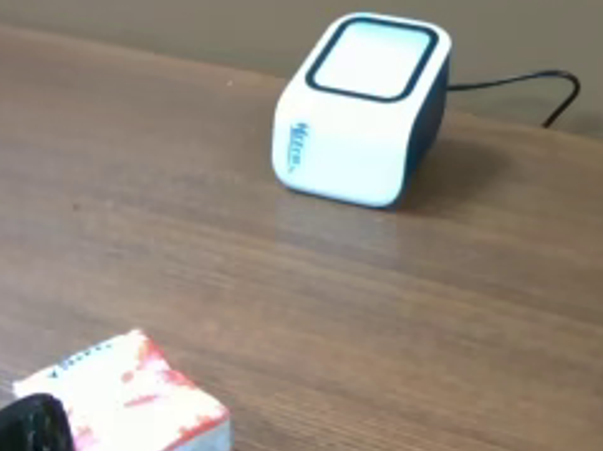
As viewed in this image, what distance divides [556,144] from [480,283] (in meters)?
0.19

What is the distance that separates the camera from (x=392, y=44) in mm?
540

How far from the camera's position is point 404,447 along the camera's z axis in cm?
35.1

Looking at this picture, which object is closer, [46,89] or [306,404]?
[306,404]

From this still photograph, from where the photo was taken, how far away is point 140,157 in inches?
23.01

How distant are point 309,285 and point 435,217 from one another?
0.10m

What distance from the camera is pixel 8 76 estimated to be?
71.4 centimetres

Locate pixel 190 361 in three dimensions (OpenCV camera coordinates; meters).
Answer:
(-0.048, 0.062, 0.404)

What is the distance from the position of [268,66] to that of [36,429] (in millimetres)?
651

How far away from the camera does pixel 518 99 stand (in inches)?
24.79

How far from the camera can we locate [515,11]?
597mm

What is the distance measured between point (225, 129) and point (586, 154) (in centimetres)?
26.7

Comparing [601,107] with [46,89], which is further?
[46,89]

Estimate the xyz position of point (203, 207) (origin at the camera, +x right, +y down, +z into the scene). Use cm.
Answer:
(-5.7, -1.2, 52.5)

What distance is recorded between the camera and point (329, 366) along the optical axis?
0.40 m

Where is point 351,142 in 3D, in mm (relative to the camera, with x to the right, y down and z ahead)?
(32, -51, 502)

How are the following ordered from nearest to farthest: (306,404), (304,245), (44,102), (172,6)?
(306,404)
(304,245)
(44,102)
(172,6)

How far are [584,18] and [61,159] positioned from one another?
1.245 ft

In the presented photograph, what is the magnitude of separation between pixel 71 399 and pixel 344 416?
0.356 ft

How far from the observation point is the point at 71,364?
0.36 meters

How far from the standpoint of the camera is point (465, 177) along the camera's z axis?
550 mm

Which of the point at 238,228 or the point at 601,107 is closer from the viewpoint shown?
the point at 238,228

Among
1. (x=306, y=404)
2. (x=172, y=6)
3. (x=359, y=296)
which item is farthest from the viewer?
(x=172, y=6)
